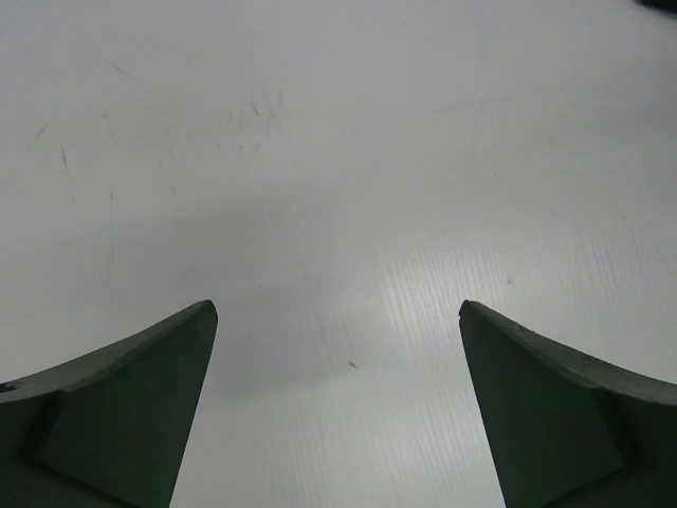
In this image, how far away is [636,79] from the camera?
1.069ft

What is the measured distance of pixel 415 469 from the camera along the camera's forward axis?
304 millimetres

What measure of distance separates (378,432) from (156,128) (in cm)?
28.0

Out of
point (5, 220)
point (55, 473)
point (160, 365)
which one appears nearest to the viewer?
point (55, 473)

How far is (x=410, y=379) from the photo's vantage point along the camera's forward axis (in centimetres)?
30.7

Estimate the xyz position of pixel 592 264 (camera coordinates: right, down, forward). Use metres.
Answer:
(0.192, 0.003, 0.316)

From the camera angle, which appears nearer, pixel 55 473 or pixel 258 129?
pixel 55 473

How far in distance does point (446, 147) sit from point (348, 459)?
9.61 inches

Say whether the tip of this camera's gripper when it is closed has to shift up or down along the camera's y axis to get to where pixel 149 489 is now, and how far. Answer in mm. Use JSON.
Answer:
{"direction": "down", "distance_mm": 38}

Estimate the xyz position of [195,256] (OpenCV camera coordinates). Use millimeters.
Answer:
(-108, -3, 305)

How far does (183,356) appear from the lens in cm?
11.9

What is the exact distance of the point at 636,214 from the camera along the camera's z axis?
0.32m

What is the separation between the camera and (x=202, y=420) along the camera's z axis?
30.0 centimetres

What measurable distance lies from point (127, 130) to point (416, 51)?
227 mm

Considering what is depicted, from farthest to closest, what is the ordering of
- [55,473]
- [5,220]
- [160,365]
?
[5,220] > [160,365] > [55,473]

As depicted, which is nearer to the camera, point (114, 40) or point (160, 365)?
point (160, 365)

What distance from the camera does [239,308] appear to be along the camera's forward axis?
1.000 ft

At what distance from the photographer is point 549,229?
12.43 inches

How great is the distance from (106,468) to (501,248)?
0.29 m

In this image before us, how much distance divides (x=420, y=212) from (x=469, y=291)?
0.07m

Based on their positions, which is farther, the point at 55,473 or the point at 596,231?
the point at 596,231

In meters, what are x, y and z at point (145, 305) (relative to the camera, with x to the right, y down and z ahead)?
(-0.144, 0.033, 0.303)

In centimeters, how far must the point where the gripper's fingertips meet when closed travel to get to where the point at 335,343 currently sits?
16.3

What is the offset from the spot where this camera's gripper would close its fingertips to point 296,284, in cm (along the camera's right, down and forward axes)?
(-3.2, 0.0, 15.8)

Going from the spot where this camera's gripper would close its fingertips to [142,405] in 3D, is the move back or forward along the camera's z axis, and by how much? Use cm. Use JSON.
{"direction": "back", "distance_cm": 5.4}

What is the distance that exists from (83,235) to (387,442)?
27.2 cm

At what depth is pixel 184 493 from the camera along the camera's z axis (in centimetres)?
29.6
